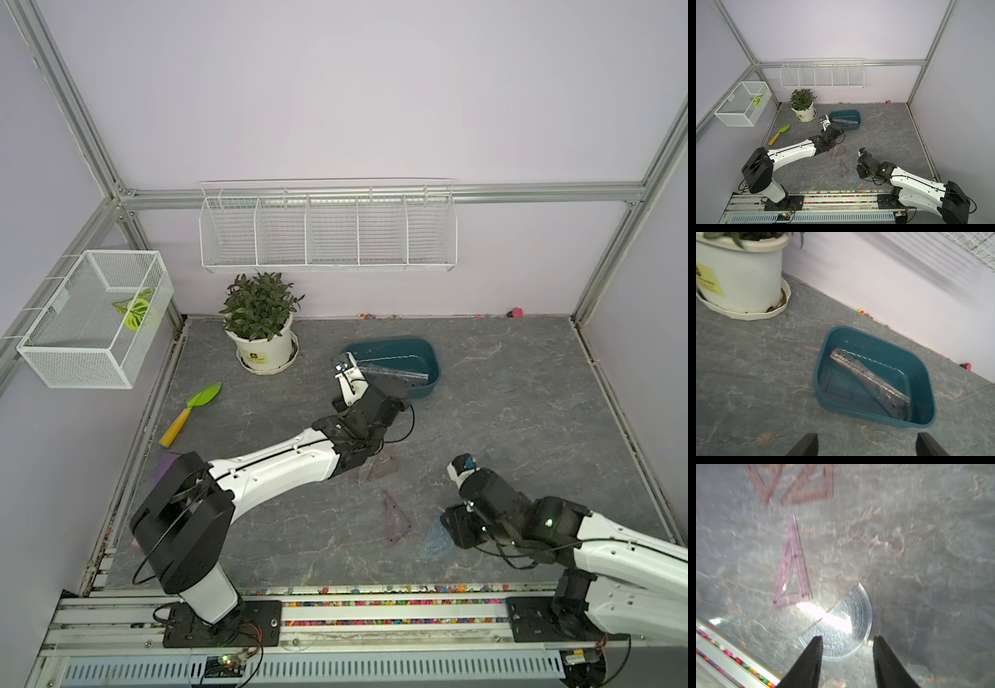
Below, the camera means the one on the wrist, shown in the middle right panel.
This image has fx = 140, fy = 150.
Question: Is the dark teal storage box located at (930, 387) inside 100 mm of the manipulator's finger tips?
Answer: No

